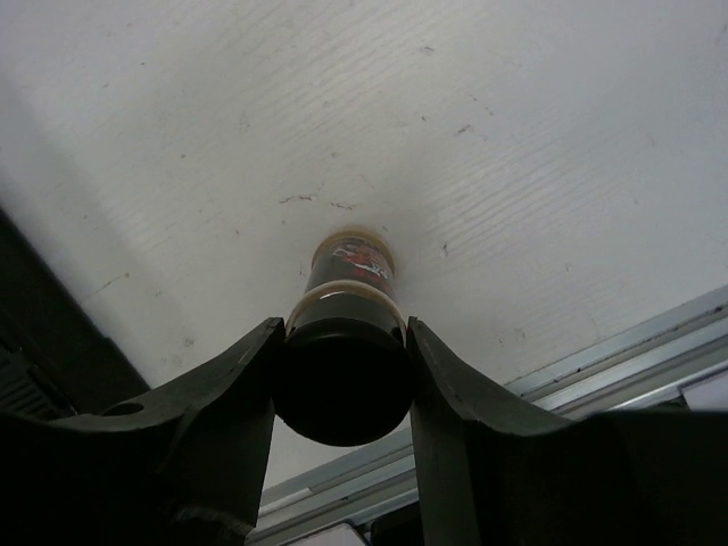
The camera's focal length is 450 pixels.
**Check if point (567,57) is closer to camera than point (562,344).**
Yep.

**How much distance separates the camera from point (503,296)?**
Around 224 millimetres.

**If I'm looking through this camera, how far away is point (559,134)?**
Around 196 millimetres.

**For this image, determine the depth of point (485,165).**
Around 203 millimetres.

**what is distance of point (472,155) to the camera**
Around 202 millimetres.

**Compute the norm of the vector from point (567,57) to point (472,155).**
Around 54 millimetres.

